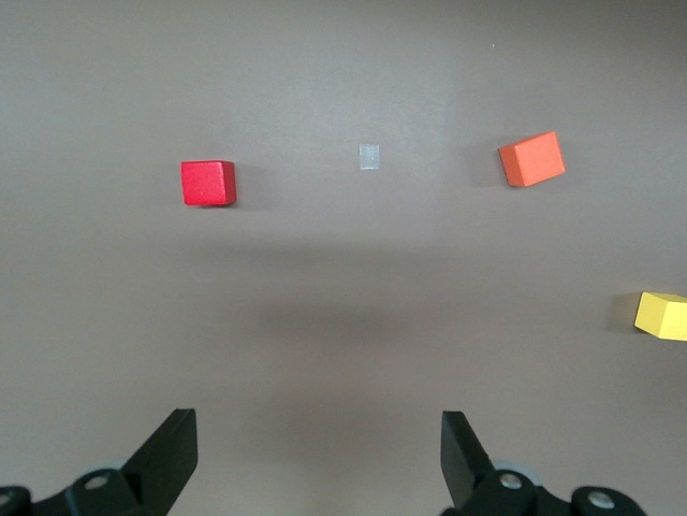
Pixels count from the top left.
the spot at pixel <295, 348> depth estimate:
56.6 cm
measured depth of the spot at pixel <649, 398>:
59.1 cm
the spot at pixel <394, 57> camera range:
49.2 cm
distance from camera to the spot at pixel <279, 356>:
56.8 cm
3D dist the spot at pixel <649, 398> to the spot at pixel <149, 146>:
76.0 cm
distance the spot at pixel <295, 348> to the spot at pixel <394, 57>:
38.9 cm
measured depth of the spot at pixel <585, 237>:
54.1 cm
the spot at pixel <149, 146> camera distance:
50.8 cm
